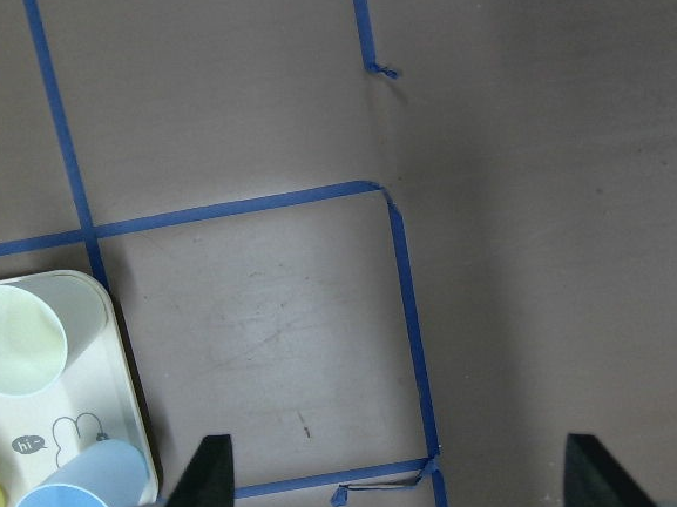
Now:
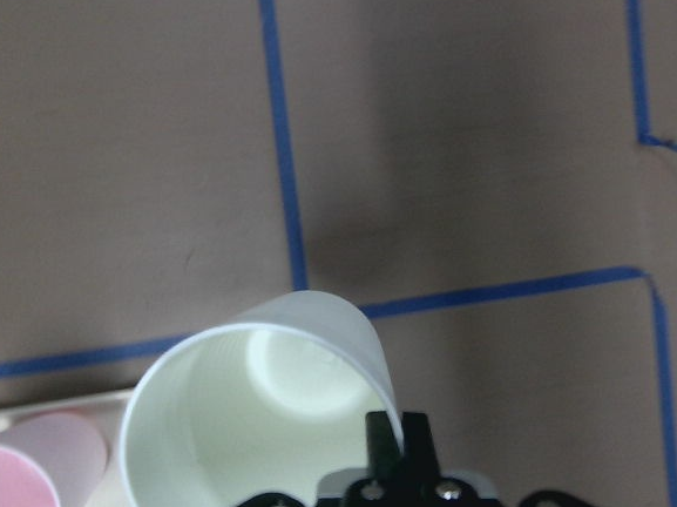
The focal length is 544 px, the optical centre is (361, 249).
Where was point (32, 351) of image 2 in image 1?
out of view
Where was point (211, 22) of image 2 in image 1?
out of view
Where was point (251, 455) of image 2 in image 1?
out of view
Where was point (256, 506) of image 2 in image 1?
on the gripper
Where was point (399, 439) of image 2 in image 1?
on the gripper
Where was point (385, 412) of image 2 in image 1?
on the gripper
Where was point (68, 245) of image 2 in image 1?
out of view
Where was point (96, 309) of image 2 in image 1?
out of view
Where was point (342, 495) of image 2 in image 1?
on the gripper
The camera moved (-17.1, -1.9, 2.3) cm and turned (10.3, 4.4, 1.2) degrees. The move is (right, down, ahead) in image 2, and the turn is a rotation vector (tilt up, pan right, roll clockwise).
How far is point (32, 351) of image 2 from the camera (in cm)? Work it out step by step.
In image 1: out of view, so can't triangulate
Estimated depth ≈ 37.0 cm
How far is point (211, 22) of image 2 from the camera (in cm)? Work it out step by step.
In image 1: out of view, so can't triangulate
Estimated depth ≈ 38.0 cm
